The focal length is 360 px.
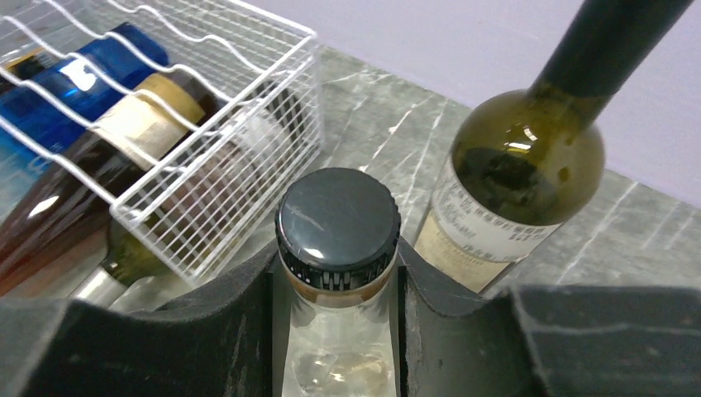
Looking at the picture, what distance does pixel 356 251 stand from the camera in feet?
0.246

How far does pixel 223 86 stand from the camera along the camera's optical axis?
0.391 meters

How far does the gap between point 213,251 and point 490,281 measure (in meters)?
0.228

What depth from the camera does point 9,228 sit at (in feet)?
0.961

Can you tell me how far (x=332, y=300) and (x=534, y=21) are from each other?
15.35 inches

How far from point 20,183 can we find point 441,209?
43.5 centimetres

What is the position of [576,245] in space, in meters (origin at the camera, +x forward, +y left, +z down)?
(0.366, -0.226, 0.050)

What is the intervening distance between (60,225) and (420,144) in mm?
363

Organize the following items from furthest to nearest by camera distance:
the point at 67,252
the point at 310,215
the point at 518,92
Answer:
the point at 67,252 > the point at 518,92 > the point at 310,215

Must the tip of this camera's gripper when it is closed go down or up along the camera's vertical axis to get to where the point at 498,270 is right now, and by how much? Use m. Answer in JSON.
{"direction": "down", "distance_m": 0.027}

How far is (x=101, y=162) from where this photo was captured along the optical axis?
1.027 feet

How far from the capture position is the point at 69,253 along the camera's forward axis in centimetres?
32.5

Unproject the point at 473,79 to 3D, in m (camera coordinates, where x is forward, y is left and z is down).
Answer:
(0.441, -0.144, -0.144)

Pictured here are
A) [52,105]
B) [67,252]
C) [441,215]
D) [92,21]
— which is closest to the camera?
[441,215]

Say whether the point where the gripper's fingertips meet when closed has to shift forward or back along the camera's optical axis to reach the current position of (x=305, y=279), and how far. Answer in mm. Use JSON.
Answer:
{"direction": "back", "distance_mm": 70}

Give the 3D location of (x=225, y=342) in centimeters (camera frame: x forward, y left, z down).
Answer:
(6.7, 2.5, 2.7)

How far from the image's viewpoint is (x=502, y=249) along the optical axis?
19.7cm

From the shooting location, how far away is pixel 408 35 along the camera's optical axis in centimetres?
44.7

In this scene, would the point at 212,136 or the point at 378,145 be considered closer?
the point at 212,136

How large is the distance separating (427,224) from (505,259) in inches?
2.22

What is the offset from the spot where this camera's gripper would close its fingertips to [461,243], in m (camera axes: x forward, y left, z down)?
(0.062, -0.067, 0.009)

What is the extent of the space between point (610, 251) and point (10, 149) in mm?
596

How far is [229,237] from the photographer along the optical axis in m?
0.324

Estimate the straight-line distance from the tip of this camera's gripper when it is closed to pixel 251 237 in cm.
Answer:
22.9

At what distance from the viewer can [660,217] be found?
0.389m

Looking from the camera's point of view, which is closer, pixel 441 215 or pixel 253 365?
pixel 253 365

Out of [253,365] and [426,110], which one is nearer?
[253,365]
